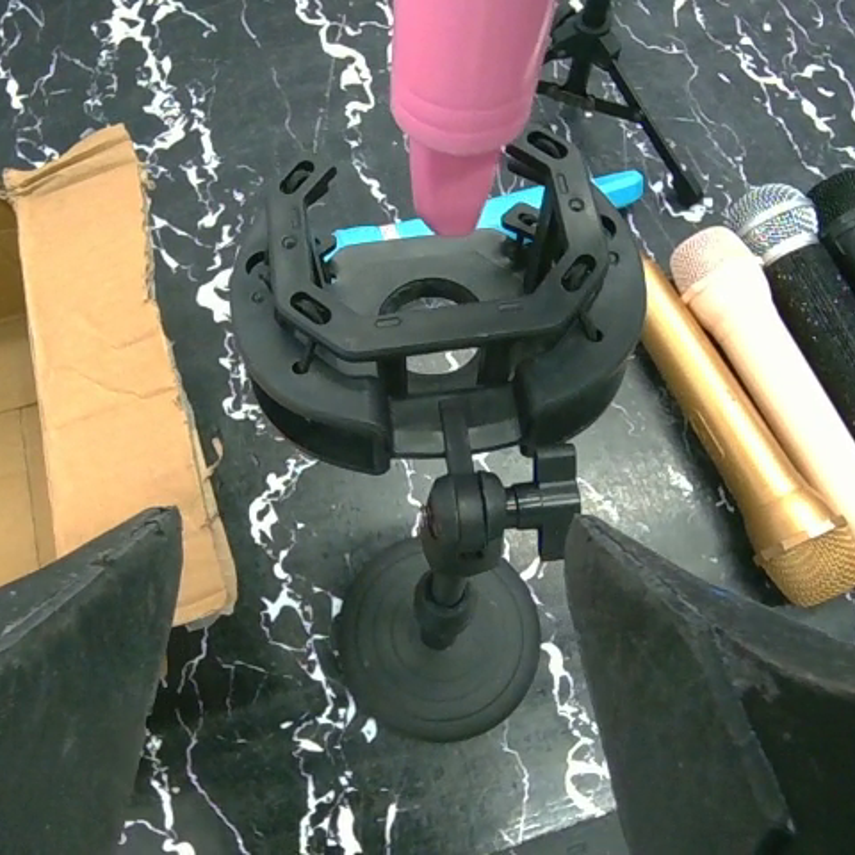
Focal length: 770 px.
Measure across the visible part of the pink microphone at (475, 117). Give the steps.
Real size ≈ 2.9 cm
Opposite edges: (396, 117), (528, 117)
Apparent size = 528 − 396 = 132 px
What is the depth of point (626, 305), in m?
0.19
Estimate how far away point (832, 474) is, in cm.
41.3
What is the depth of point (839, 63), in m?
0.54
